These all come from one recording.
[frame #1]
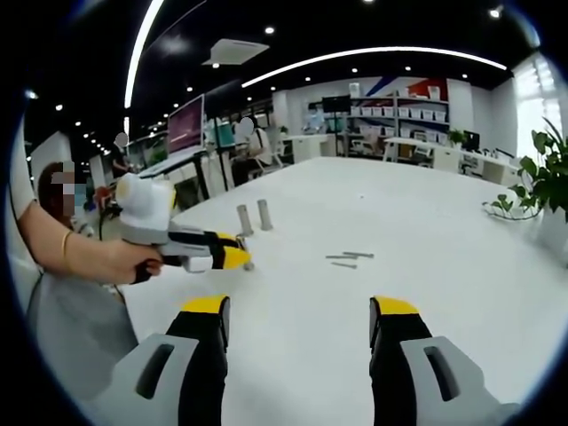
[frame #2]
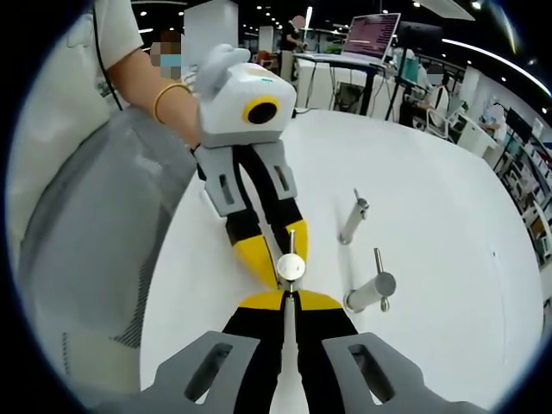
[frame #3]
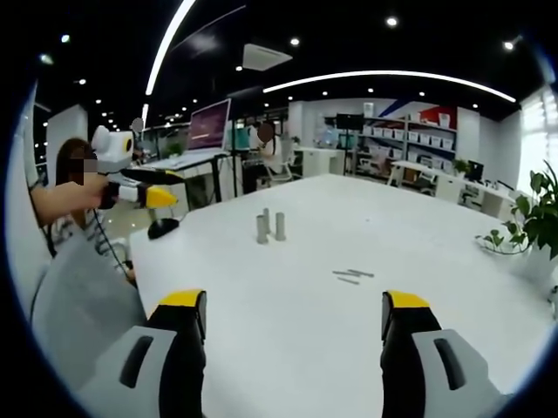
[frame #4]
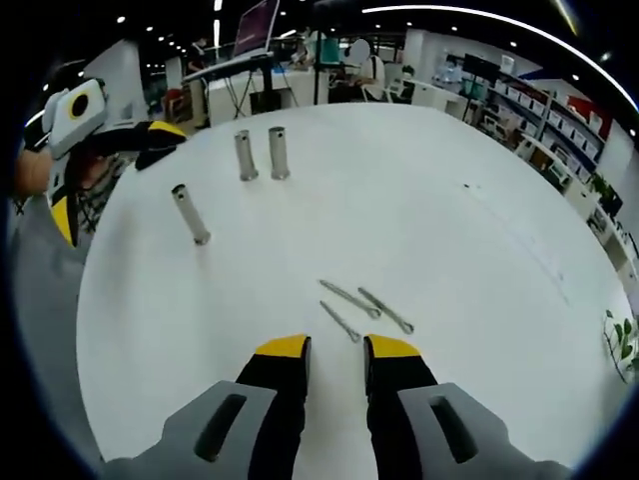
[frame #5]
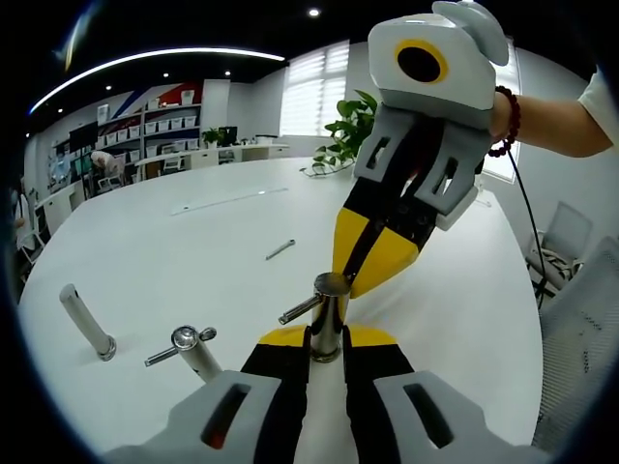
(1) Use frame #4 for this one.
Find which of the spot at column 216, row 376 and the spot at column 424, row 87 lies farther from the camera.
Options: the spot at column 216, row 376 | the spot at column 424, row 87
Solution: the spot at column 424, row 87
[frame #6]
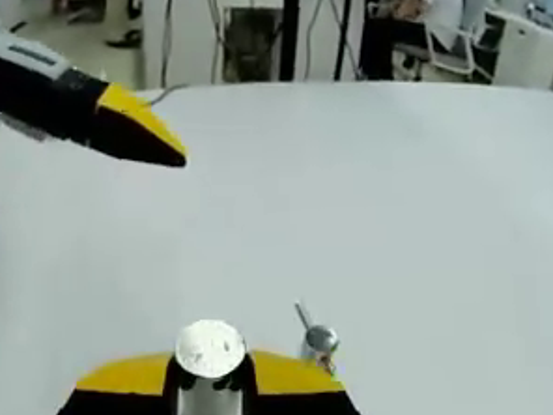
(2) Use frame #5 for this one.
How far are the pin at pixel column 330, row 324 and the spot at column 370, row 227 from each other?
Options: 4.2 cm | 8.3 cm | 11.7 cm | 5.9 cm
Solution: 5.9 cm
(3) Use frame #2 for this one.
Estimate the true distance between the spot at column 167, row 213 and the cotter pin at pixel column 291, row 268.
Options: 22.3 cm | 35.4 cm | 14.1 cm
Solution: 22.3 cm
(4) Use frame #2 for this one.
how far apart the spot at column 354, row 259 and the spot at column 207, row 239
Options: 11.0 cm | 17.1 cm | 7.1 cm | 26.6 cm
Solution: 17.1 cm
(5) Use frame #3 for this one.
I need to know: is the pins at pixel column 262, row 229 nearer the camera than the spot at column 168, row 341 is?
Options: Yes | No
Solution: No
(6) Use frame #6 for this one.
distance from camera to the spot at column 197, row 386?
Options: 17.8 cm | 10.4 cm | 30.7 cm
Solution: 10.4 cm
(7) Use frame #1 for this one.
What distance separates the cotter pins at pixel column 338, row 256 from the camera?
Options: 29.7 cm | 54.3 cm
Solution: 29.7 cm
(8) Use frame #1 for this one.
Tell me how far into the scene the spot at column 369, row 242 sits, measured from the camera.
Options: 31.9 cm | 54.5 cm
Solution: 31.9 cm
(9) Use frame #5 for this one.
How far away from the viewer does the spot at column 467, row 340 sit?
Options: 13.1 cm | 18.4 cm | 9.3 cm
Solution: 13.1 cm
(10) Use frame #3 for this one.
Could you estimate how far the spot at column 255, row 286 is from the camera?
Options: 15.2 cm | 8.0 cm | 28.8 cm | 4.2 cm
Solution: 28.8 cm
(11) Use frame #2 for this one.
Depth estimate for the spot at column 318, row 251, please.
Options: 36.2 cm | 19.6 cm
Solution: 19.6 cm
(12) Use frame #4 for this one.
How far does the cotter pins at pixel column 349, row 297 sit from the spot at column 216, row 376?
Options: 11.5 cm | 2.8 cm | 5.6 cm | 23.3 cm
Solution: 11.5 cm
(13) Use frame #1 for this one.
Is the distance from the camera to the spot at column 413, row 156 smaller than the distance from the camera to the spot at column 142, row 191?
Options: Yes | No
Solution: No
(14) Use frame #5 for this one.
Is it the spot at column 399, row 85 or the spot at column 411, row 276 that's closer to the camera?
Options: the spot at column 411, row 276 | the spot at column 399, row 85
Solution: the spot at column 399, row 85
